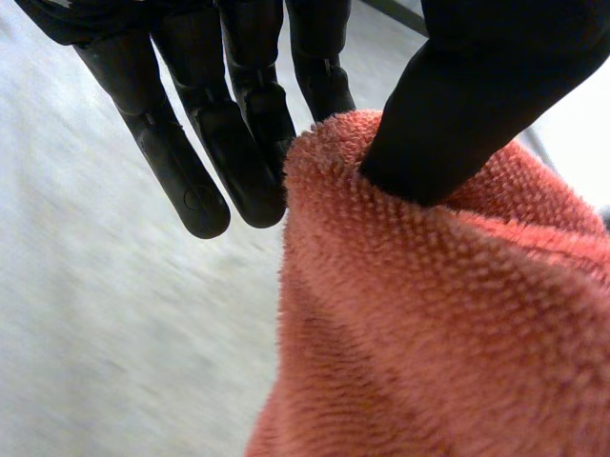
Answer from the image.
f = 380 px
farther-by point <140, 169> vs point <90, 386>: 18.3 centimetres
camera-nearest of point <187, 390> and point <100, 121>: point <187, 390>
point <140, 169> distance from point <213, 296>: 27.1 centimetres
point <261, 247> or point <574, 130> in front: point <261, 247>
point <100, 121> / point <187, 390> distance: 50.2 centimetres
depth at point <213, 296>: 67.3 centimetres
